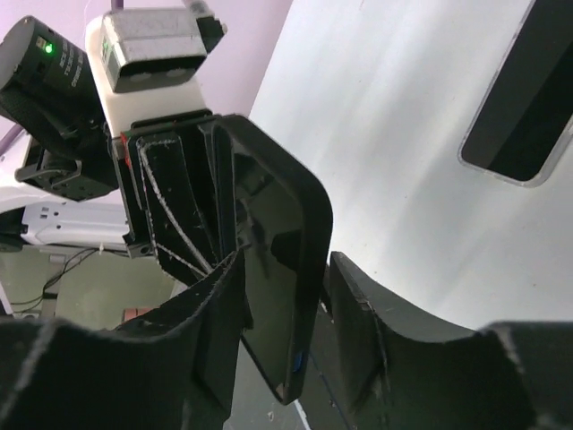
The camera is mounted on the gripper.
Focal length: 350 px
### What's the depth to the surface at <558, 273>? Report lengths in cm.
It's roughly 23.4 cm from the lens.

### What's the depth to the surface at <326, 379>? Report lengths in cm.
It's roughly 40.7 cm from the lens.

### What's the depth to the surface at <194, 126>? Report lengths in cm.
It's roughly 19.6 cm from the lens.

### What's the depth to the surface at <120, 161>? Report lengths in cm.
It's roughly 20.0 cm from the lens.

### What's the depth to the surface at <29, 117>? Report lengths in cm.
It's roughly 22.0 cm from the lens.

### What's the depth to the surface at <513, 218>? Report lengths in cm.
It's roughly 26.5 cm from the lens.

